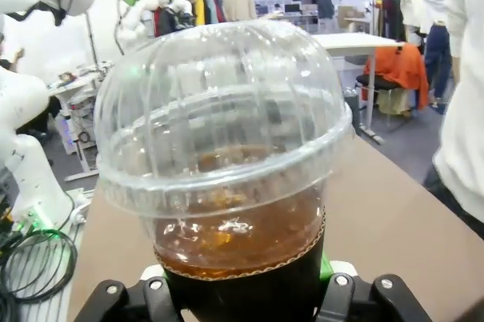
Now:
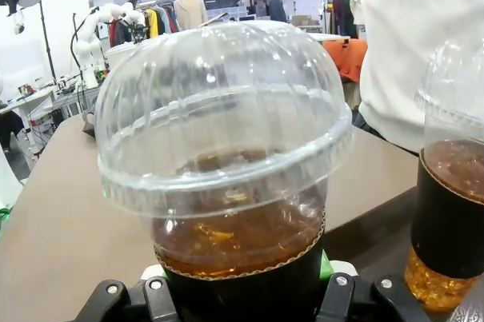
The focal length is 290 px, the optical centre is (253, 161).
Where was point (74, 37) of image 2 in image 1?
[118, 25]
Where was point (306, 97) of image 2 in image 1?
moved
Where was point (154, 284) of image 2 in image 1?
on the gripper
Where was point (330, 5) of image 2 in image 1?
[379, 2]
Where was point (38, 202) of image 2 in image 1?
[109, 260]
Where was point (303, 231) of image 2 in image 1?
moved
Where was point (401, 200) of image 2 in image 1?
[473, 312]
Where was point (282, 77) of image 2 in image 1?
moved
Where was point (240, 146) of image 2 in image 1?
moved
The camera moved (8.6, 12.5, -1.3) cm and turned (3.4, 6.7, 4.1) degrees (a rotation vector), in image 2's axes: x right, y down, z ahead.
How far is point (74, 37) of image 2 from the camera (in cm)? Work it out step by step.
Same point in image 1: (118, 25)
Lens distortion: too large to triangulate
Estimated depth: about 196.8 cm
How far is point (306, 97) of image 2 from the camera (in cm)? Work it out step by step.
Same point in image 1: it moved, so can't triangulate
Estimated depth: about 8.4 cm
